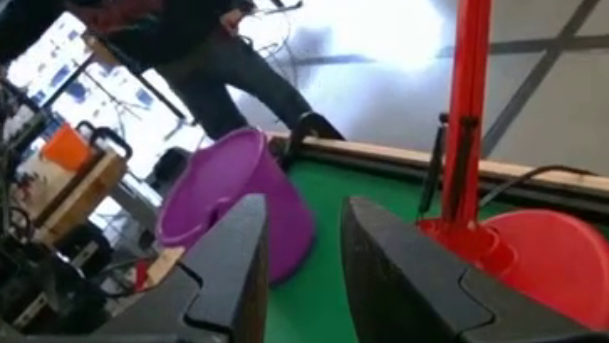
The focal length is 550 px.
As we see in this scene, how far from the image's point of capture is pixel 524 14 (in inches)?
90.16

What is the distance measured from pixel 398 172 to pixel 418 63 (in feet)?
7.022

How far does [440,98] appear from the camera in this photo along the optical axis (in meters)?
2.303

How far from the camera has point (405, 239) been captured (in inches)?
3.35

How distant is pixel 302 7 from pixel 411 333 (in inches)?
187.97

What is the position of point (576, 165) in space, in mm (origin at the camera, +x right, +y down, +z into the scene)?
(759, -20, 1585)

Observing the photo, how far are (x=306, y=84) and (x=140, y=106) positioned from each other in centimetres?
132.0

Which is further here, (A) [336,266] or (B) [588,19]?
(B) [588,19]

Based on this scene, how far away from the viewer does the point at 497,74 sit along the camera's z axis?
213.8cm

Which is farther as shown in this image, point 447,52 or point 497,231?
point 447,52

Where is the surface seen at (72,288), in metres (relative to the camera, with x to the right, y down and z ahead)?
(-0.230, 0.115, 0.534)

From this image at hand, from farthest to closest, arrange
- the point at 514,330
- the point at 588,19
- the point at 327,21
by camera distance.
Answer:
the point at 327,21
the point at 588,19
the point at 514,330

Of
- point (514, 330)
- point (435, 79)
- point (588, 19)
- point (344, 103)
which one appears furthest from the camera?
point (344, 103)

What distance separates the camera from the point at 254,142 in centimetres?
63.9

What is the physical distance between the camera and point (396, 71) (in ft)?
8.904

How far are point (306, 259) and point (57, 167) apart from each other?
1.547 metres

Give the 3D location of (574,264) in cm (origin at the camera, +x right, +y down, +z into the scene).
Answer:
(17.6, 6.0, 37.5)

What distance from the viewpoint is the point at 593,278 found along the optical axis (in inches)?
14.21

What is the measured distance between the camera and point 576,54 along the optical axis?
1.898 metres

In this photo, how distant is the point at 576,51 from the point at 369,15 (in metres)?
1.747

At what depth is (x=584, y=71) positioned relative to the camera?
1822 millimetres

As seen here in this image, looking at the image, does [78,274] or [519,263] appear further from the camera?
[78,274]

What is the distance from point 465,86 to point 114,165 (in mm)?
1583
